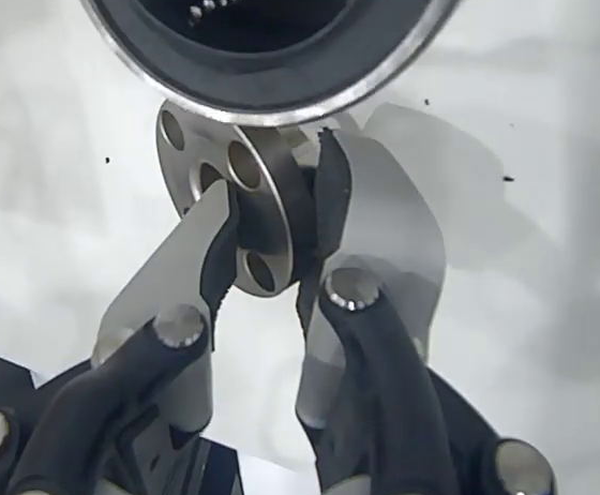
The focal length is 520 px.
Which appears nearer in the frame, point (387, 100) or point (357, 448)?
point (357, 448)

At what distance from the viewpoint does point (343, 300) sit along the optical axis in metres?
0.084

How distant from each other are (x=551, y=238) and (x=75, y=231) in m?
0.169

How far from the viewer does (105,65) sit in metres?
0.151

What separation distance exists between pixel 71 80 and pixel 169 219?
0.189 feet

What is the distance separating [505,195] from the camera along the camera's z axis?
0.122 m

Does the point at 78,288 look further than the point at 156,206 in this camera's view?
Yes

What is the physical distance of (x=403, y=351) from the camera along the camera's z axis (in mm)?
80

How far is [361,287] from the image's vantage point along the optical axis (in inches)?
3.38

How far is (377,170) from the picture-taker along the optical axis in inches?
4.08

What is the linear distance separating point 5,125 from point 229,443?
16.4cm

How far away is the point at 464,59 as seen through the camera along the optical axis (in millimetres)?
109

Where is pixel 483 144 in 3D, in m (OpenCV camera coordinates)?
(0.041, -0.023, 0.118)

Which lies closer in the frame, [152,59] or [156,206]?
[152,59]

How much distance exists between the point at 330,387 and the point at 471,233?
0.062m

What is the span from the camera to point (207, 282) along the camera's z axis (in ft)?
0.330

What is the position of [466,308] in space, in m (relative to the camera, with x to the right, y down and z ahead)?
(0.043, 0.016, 0.143)
